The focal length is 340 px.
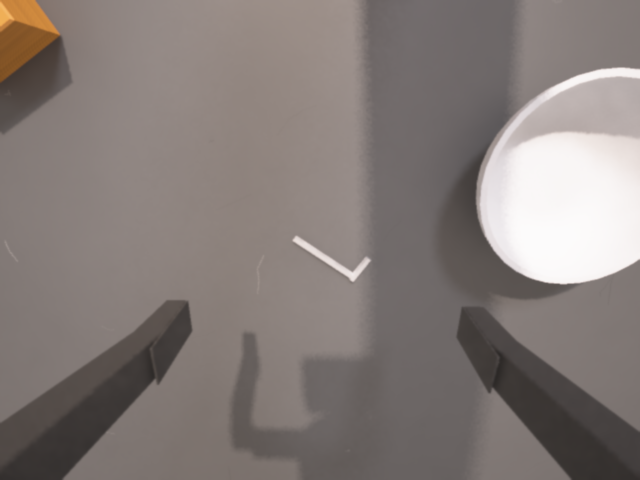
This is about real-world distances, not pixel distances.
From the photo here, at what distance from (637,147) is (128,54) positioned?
0.26 m

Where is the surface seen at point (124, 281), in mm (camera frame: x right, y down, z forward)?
(-122, 26, 212)

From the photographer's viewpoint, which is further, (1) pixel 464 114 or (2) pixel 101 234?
(2) pixel 101 234

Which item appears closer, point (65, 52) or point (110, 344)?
point (65, 52)

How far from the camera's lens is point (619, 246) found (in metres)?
0.17

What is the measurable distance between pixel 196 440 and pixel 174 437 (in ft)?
0.05

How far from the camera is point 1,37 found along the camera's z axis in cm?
14.6

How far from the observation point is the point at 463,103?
0.17m

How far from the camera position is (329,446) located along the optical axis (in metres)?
0.26

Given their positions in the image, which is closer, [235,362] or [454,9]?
[454,9]

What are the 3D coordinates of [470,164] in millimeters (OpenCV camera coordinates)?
(83, -41, 186)

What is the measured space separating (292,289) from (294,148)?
86mm

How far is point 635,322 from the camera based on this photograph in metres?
0.22

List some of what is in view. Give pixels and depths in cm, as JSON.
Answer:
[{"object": "hex key", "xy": [332, 262], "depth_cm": 20.2}, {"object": "bowl", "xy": [567, 180], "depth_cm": 18.4}]

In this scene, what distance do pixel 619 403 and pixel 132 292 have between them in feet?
1.12

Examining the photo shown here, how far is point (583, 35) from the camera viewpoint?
0.540 ft

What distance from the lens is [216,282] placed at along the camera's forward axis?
21.1 centimetres

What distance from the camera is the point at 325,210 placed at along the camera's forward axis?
7.68 inches
